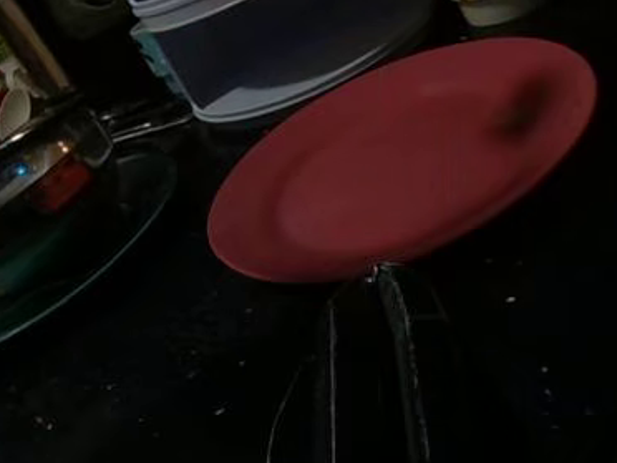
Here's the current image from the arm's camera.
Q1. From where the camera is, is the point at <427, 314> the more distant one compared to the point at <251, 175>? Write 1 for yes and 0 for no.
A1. 0

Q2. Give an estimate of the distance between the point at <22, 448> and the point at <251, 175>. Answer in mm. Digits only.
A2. 196

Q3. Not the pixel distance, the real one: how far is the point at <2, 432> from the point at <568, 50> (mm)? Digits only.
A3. 358

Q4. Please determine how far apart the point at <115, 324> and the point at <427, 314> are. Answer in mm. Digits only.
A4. 325

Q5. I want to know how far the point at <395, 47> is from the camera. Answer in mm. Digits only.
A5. 497

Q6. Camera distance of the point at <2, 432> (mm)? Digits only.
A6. 355

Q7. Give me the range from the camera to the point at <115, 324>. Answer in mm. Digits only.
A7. 384

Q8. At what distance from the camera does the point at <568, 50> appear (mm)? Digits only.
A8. 348

